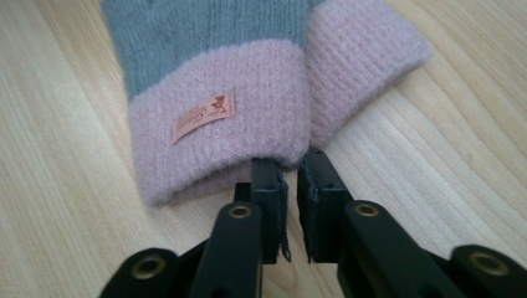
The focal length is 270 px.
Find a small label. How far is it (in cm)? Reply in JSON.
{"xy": [204, 117], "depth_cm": 9.2}
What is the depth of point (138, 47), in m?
0.124
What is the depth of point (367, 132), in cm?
13.1
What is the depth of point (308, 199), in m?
0.079
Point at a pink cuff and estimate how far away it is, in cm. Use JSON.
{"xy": [236, 135], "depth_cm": 8.9}
